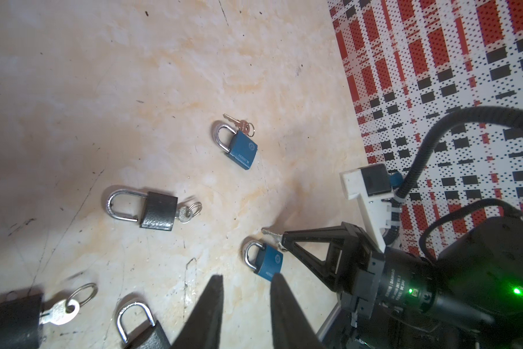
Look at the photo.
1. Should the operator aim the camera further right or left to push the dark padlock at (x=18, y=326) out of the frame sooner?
right
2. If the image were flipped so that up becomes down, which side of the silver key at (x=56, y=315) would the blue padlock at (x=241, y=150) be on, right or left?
right
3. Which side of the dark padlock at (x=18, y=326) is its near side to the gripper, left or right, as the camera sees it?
right
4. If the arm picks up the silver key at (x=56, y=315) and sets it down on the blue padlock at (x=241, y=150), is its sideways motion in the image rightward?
yes
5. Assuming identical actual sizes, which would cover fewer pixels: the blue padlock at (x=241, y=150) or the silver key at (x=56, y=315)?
the blue padlock
